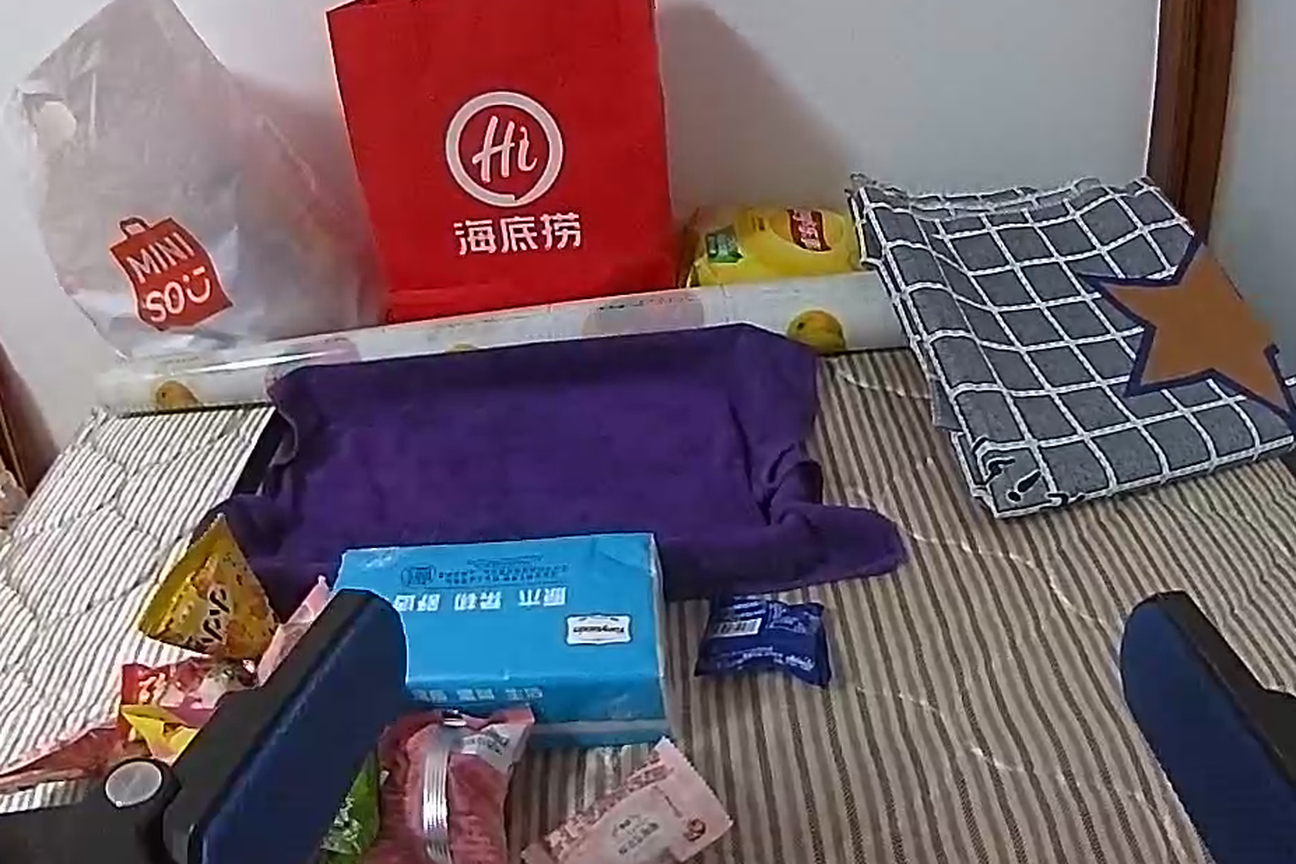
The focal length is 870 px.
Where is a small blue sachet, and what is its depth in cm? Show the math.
Location: (752, 634)
Endpoints: (703, 633), (827, 644)
Apparent span = sqrt((827 - 703)**2 + (644 - 633)**2) = 124 px
True span ~ 5.9 cm
Depth = focal length * true span / apparent span = 870 * 5.9 / 124 = 41.4 cm
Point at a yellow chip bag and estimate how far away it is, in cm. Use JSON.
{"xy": [209, 607], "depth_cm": 33.5}
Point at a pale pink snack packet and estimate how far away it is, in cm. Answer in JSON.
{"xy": [659, 815], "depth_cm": 29.6}
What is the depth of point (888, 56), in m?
0.691
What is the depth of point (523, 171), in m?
0.578
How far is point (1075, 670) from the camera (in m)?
0.373
